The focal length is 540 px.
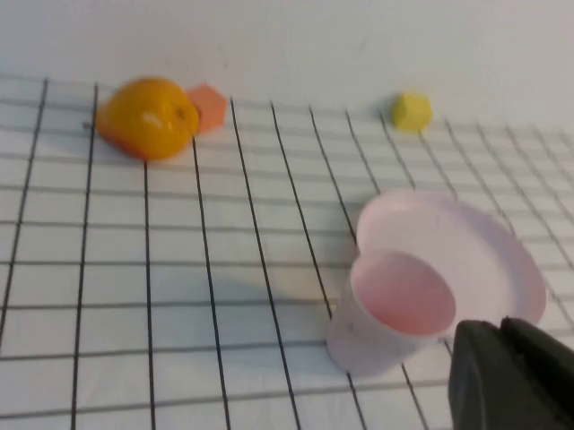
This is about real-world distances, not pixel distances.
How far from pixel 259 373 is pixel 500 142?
0.500 meters

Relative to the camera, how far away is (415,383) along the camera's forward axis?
0.423 m

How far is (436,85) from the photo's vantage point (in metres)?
0.675

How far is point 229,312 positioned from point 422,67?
39.6 centimetres

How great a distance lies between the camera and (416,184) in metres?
0.608

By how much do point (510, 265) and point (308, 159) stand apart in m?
0.229

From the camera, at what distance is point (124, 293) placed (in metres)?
0.406

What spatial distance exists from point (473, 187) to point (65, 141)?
439 mm

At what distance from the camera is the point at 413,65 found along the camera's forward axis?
0.642 meters

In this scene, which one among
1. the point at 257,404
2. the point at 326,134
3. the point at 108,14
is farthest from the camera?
the point at 326,134

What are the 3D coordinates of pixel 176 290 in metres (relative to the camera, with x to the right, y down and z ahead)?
(-0.087, 0.054, 0.420)

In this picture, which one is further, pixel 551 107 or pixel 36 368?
pixel 551 107

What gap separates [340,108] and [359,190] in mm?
144

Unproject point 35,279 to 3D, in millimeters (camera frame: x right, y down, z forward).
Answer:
(-181, 42, 393)

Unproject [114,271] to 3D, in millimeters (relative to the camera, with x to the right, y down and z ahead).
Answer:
(-133, 39, 417)

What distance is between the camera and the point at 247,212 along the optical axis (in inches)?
19.72

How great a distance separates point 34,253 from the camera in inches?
16.05

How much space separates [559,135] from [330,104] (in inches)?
14.37

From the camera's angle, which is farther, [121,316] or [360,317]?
[121,316]

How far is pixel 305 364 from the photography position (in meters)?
0.408

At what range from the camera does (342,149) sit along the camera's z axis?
2.017 feet

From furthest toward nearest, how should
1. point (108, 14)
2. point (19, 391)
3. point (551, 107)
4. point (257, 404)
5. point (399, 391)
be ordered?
point (551, 107) → point (108, 14) → point (399, 391) → point (257, 404) → point (19, 391)

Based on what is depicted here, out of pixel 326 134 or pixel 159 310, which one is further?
pixel 326 134
